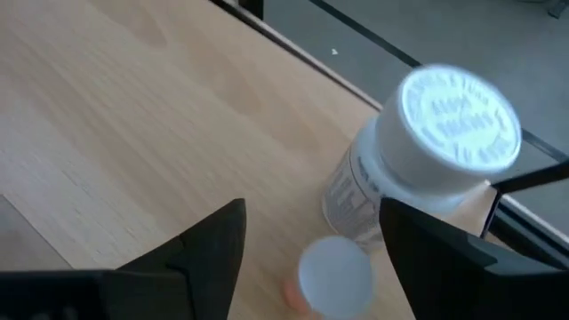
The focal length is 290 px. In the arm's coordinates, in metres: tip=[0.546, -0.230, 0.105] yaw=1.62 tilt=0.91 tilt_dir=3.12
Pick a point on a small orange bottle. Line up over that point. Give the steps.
Small orange bottle: at (331, 276)
Where the gripper would land: (301, 245)
Error right in the picture ≈ 0.002 m
Error up in the picture ≈ -0.025 m
Picture right, in the arm's axes = (cos(yaw), sin(yaw)) = (cos(1.62), sin(1.62)) = (-0.049, 0.999)
Picture up, in the arm's axes = (-sin(yaw), cos(yaw)) = (-0.999, -0.049)
Move = error right × picture right + error up × picture up = 0.002 × (-0.049, 0.999) + (-0.025) × (-0.999, -0.049) = (0.025, 0.003) m
New position = tip + move = (0.546, -0.230) + (0.025, 0.003) = (0.571, -0.227) m
Distance to move = √(0.025² + 0.003²) = 0.025 m
Lined up already (within 0.02 m)? 0.025 ≥ 0.02, so no
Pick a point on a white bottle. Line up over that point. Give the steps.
White bottle: at (418, 169)
Where the gripper would land: (301, 245)
Error right in the picture ≈ 0.027 m
Error up in the picture ≈ 0.003 m
Picture right, in the arm's axes = (cos(yaw), sin(yaw)) = (cos(1.62), sin(1.62)) = (-0.049, 0.999)
Picture up, in the arm's axes = (-sin(yaw), cos(yaw)) = (-0.999, -0.049)
Move = error right × picture right + error up × picture up = 0.027 × (-0.049, 0.999) + 0.003 × (-0.999, -0.049) = (-0.004, 0.027) m
New position = tip + move = (0.546, -0.230) + (-0.004, 0.027) = (0.542, -0.203) m
Distance to move = √((-0.004)² + 0.027²) = 0.027 m
Lined up already (within 0.02 m)? 0.027 ≥ 0.02, so no
